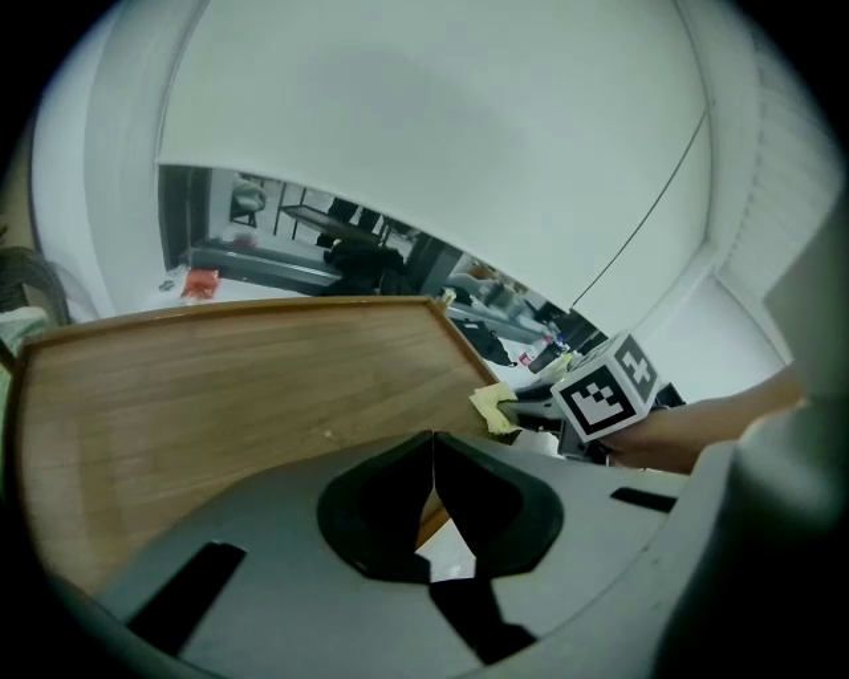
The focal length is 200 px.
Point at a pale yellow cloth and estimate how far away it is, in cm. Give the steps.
Location: (484, 399)
Endpoints: (490, 386), (503, 434)
Size in the image = sqrt((503 - 490)^2 + (434 - 386)^2) = 50 px
Physical size: about 7.1 cm
Depth = focal length * physical size / size in the image = 200 * 7.1 / 50 = 28.4 cm
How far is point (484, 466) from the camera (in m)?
0.068
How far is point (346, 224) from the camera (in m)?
1.195
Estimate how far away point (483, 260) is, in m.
0.631
